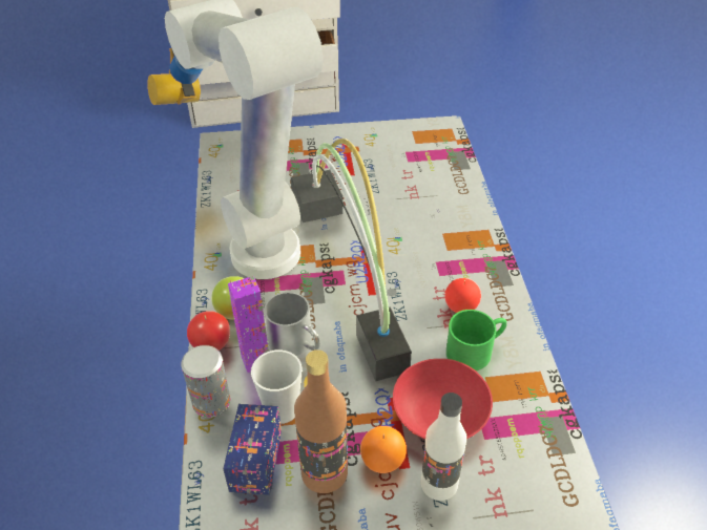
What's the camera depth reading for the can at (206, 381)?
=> 1.22 meters.
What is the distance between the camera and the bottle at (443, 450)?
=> 1.08 meters.
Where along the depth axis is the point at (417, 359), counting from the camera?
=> 1.37 meters.
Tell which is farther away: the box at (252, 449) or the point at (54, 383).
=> The point at (54, 383).
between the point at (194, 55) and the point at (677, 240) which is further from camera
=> The point at (677, 240).
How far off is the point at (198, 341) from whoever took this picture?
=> 1.34 meters.
